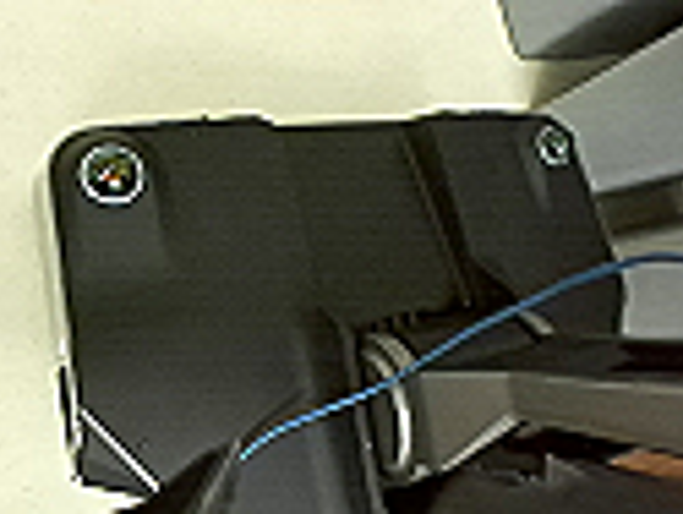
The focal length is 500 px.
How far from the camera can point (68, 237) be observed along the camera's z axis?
410 millimetres

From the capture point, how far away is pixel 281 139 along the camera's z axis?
50.2cm

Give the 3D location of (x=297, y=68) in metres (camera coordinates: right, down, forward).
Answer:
(-0.077, -0.328, 0.859)

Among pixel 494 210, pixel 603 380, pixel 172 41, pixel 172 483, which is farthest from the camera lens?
pixel 172 41

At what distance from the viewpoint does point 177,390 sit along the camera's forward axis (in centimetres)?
41.4

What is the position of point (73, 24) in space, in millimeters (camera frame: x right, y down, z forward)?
(-392, -341, 703)

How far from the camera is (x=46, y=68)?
68.3cm

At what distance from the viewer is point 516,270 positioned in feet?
1.903

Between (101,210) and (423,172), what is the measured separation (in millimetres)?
362

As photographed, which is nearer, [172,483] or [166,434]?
[172,483]

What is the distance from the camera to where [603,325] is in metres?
0.620

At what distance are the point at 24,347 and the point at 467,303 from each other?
56.0 cm

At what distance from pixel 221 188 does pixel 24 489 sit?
1.575ft

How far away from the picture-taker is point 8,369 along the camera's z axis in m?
0.613

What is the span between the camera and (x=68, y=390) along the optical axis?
1.291 ft

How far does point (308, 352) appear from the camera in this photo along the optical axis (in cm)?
44.6

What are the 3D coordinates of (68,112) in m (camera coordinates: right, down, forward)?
(-0.392, -0.208, 0.688)

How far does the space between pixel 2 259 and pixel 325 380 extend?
0.483m

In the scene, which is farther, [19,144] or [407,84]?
[407,84]

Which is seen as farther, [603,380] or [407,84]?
[407,84]

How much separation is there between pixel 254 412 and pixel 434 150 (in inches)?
14.06

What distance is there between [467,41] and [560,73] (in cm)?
22.9

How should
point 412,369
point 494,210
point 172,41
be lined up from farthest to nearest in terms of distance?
point 172,41
point 494,210
point 412,369
